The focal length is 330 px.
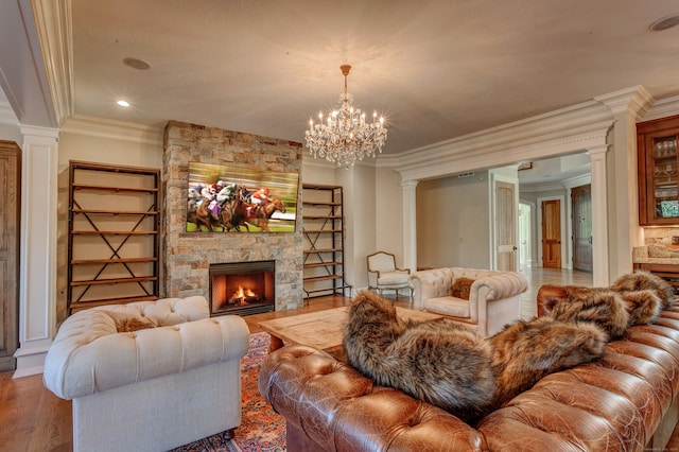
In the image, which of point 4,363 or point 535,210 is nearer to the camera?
point 4,363

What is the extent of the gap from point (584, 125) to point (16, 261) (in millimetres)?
6530

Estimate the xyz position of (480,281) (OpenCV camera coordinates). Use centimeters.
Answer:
(151, 60, 358)

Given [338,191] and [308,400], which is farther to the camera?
[338,191]

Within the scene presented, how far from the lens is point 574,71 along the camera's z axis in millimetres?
3260

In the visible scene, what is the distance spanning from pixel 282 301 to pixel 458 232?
4031 mm

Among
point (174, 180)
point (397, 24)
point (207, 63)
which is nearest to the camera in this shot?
point (397, 24)

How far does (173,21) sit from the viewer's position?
246 cm

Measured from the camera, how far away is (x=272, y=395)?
3.81 feet

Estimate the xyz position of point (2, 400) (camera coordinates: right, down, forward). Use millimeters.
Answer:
(-2684, 1391, 2652)

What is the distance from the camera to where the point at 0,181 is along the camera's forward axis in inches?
128

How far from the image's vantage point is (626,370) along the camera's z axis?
105 cm

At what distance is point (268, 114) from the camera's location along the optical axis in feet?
14.3

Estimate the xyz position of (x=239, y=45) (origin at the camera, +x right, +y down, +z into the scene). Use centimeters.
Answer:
(-83, -150, 276)

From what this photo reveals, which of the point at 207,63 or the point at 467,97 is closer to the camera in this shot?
the point at 207,63

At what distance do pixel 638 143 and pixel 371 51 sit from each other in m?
3.52

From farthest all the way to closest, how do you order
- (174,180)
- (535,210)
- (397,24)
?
(535,210) > (174,180) > (397,24)

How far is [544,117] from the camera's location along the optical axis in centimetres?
439

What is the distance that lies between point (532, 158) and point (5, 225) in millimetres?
6241

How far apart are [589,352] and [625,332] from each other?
1.48ft

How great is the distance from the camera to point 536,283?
25.0 ft

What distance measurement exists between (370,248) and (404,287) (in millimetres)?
1080

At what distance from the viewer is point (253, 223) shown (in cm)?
521
